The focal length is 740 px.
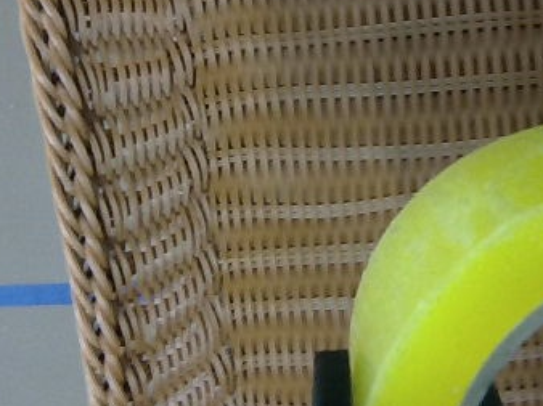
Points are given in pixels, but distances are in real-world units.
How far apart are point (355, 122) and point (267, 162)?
0.038 meters

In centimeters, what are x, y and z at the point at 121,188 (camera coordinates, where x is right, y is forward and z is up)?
(-5.1, 26.2, 0.5)

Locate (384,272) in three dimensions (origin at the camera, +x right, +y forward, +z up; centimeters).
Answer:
(2.3, 14.8, -1.4)

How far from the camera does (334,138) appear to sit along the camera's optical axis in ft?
0.938

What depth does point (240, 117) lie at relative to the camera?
0.952 ft

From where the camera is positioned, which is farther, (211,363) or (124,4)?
(211,363)

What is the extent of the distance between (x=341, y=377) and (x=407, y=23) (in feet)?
0.539

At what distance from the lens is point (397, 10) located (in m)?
0.267

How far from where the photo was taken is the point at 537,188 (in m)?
0.118

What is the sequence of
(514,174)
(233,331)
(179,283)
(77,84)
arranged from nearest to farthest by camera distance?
(514,174)
(77,84)
(179,283)
(233,331)

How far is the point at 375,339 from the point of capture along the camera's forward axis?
0.133 metres

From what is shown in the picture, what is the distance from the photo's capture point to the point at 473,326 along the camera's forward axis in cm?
11.8

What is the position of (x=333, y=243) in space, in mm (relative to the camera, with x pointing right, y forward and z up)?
(25, 298, -16)

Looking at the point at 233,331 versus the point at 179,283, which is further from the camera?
the point at 233,331

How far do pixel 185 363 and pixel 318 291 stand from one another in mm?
58

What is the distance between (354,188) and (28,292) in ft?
0.507

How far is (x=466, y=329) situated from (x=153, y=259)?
17.6 cm

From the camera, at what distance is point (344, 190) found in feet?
0.954

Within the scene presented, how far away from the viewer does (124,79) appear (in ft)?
0.857

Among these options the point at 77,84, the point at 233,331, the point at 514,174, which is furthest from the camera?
the point at 233,331

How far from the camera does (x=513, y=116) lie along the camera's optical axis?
10.54 inches

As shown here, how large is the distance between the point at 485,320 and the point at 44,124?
0.565 ft

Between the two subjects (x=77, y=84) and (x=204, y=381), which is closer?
(x=77, y=84)
